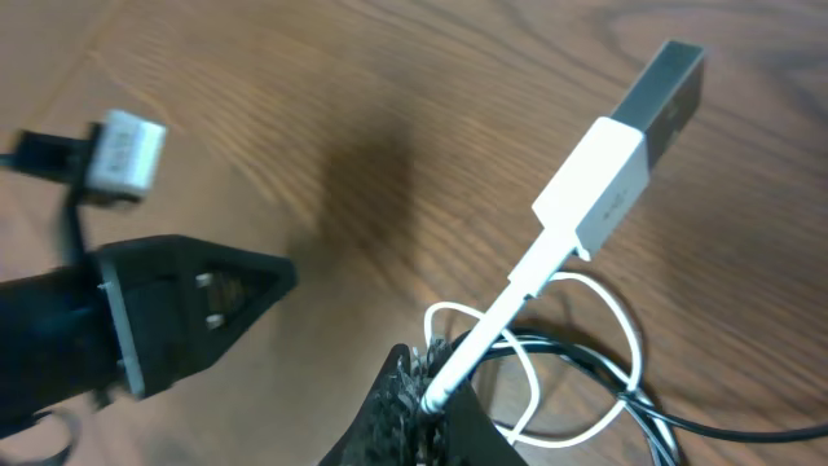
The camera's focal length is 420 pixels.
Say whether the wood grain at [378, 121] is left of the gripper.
yes
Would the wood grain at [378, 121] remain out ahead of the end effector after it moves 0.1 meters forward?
yes
